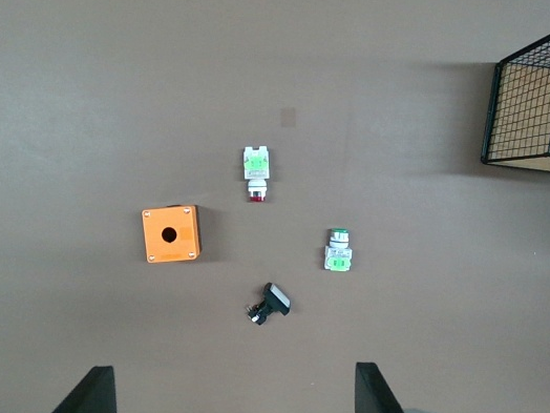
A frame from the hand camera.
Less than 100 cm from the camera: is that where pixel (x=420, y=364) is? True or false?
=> True
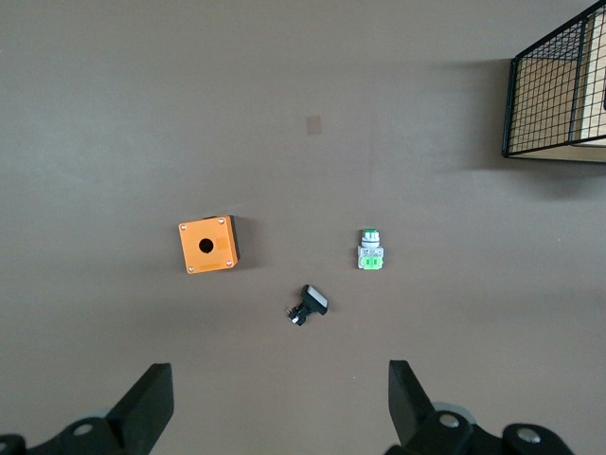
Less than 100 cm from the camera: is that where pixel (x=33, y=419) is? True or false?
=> True
